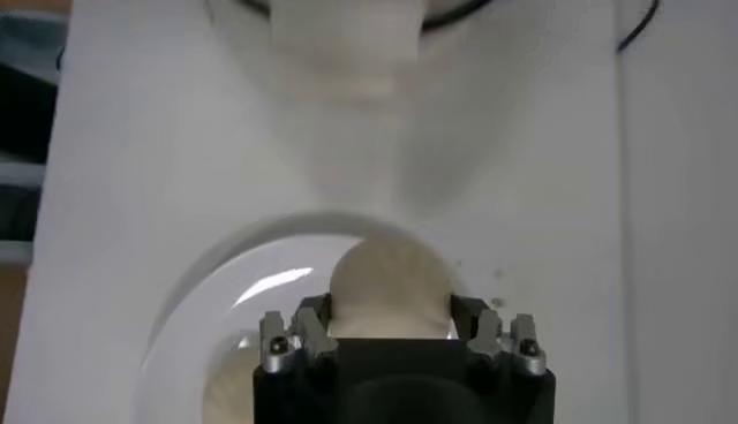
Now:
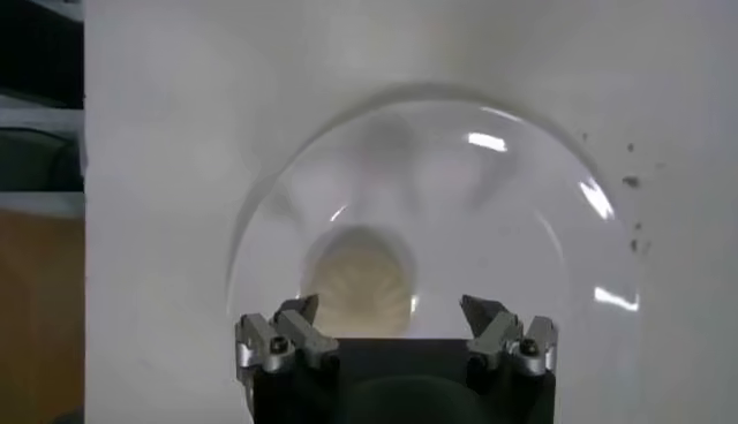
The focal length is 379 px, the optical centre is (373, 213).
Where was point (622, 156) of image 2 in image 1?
[490, 280]
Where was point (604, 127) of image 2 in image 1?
[476, 255]
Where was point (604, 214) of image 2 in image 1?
hidden
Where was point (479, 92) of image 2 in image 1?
[375, 223]
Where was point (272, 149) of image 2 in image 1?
[201, 260]
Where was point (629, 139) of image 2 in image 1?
[497, 267]
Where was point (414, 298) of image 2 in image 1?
hidden
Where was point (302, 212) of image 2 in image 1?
[219, 316]
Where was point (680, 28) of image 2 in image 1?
[538, 181]
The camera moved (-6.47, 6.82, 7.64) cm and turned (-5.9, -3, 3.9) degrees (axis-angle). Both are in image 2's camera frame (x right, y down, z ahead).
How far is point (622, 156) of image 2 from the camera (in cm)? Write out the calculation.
Same point in image 1: (490, 280)
Lens distortion: small
With the camera's turn undone = (490, 280) rotated by (5.9, 3, -3.9) degrees = (514, 232)
Parallax in x = 514 − 622 = -108 px
Pixels from centre = 514 − 373 = 141 px
Depth = (focal length × move right − pixels from centre × move ahead) ÷ parallax = (379 × (-6.47) − 141 × 7.64) ÷ (-108) = (-2452.13 − 1077.24) ÷ (-108) = -3529.37 ÷ (-108) = 32.7 cm
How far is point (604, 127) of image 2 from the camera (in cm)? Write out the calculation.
Same point in image 1: (476, 255)
Lens distortion: small
With the camera's turn undone = (476, 255) rotated by (5.9, 3, -3.9) degrees = (498, 208)
Parallax in x = 498 − 604 = -106 px
Pixels from centre = 498 − 373 = 125 px
Depth = (focal length × move right − pixels from centre × move ahead) ÷ parallax = (379 × (-6.47) − 125 × 7.64) ÷ (-106) = (-2452.13 − 955) ÷ (-106) = -3407.13 ÷ (-106) = 32.1 cm
